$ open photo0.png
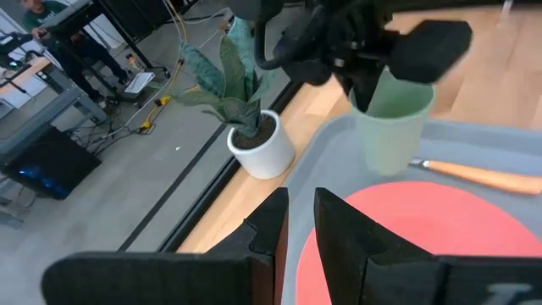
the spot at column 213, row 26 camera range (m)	3.6
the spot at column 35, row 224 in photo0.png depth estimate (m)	2.2
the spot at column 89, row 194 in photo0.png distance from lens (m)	2.2
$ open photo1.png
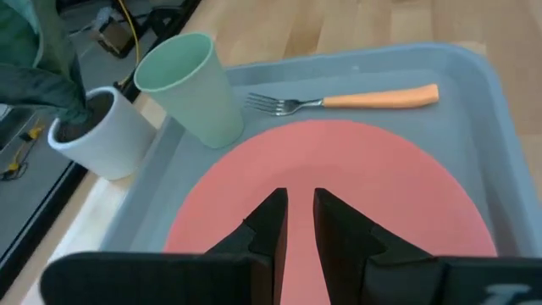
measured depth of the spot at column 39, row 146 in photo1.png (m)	2.1
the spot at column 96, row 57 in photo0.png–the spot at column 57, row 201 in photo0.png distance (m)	1.5
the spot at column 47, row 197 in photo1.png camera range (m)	0.3
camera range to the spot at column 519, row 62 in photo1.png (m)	0.3
